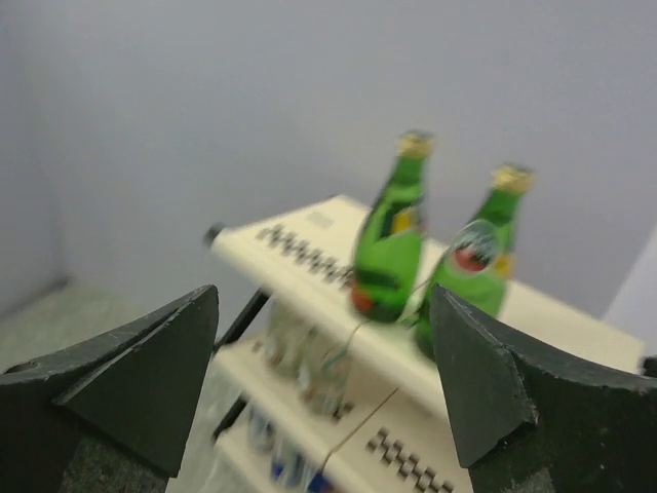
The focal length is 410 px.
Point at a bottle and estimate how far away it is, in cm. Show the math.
Position in the image: (388, 243)
Edge pixels: (376, 320), (406, 133)
Apparent size = sqrt((406 - 376)**2 + (320 - 133)**2) = 189 px
Real size ~ 17.8 cm
Distance = focal length * real size / apparent size = 410 * 17.8 / 189 = 38.6 cm
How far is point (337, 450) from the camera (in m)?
0.496
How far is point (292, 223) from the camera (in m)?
0.564
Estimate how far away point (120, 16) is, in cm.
72.3
